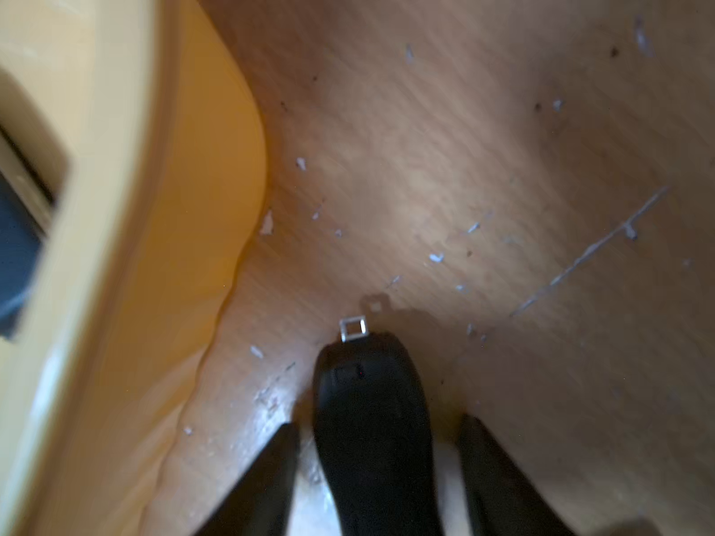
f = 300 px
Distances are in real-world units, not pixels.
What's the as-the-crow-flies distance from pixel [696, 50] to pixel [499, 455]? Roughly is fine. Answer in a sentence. Measured point to point, pixel [696, 50] and pixel [499, 455] are 13 cm apart.
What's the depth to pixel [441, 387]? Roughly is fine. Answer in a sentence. The z-distance from the camera to pixel [441, 387] is 10 cm.
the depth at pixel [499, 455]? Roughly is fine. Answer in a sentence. The z-distance from the camera to pixel [499, 455] is 8 cm.
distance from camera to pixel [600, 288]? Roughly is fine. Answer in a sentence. The distance between the lens and pixel [600, 288] is 9 cm.
